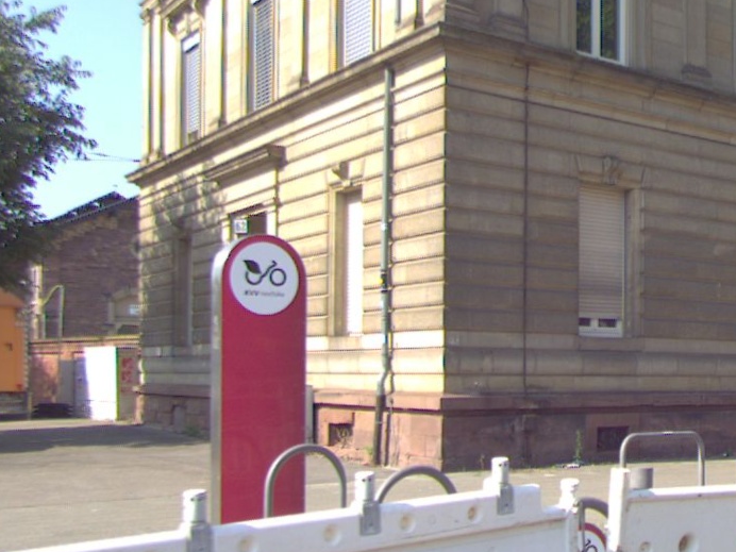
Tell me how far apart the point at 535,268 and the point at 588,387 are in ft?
5.83

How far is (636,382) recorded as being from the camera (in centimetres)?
1477

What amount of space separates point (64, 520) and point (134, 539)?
1.49 meters

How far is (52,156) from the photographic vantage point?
21.2m

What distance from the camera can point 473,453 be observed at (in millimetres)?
13359

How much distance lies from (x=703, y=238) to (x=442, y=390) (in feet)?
16.6

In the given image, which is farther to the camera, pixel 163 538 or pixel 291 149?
pixel 291 149

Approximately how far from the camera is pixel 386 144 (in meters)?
14.7

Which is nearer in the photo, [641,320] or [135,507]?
[135,507]

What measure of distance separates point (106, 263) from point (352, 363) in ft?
158

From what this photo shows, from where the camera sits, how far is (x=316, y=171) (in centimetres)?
1696

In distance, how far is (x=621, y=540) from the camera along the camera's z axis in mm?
7684

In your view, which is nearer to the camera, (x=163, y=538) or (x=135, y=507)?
(x=163, y=538)

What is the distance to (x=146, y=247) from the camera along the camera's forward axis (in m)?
24.6

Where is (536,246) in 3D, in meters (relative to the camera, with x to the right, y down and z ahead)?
(2.24, -0.40, 14.08)

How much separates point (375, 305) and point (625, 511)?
6369 millimetres

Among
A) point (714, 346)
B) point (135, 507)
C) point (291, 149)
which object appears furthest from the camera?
point (291, 149)

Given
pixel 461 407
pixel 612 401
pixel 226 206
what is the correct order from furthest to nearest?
1. pixel 226 206
2. pixel 612 401
3. pixel 461 407

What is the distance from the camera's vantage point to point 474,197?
13.7 m

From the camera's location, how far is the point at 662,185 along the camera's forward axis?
1522 centimetres

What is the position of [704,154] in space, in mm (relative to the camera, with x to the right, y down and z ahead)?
(5068, -1830, 15600)

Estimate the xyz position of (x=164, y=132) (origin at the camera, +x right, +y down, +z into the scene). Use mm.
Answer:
(-4073, -2858, 24137)

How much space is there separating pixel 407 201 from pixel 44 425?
37.4ft
